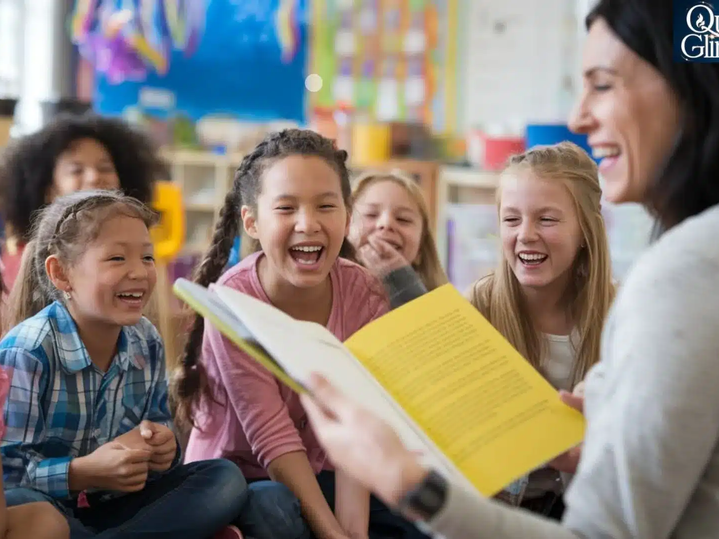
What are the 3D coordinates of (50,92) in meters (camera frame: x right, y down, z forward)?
(-1.71, -0.98, 5.56)

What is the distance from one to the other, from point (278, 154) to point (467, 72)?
4.01 meters

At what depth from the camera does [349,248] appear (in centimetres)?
204

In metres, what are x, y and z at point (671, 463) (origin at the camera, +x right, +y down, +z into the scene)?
(0.25, 0.16, 0.84)

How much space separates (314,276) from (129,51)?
4257mm

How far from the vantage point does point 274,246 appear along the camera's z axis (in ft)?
5.68

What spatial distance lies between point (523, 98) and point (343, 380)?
473 cm

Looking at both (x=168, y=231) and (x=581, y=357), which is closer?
(x=581, y=357)

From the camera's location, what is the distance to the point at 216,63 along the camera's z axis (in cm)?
568

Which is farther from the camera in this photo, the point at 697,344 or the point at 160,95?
the point at 160,95

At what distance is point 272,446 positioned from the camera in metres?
1.64

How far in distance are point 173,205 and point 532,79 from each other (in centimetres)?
236

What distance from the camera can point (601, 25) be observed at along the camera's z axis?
98 centimetres

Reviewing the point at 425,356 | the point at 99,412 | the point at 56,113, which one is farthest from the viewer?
the point at 56,113

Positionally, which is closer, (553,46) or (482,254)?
(482,254)

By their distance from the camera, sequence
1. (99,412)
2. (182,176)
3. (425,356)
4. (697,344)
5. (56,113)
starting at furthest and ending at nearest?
(182,176), (56,113), (99,412), (425,356), (697,344)

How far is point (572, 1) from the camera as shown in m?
5.39

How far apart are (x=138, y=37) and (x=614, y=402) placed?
16.9ft

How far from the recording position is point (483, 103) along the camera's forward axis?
18.4ft

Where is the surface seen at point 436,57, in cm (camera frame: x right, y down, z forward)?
(42, -117, 565)

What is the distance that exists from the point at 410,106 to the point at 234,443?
4102 mm

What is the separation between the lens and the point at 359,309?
1801mm

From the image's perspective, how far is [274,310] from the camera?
1122 mm
